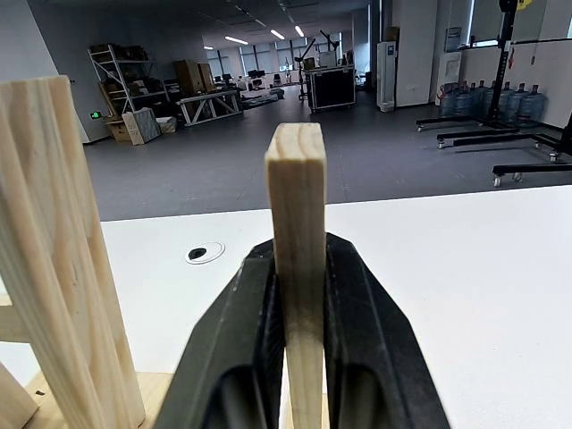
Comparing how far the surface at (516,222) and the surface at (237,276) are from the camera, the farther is the surface at (516,222).
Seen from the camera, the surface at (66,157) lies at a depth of 0.12 meters.
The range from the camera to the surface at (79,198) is 0.12 meters.
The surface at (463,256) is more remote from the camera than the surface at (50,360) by 0.22 meters.
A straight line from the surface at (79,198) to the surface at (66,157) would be 0.02 meters long.
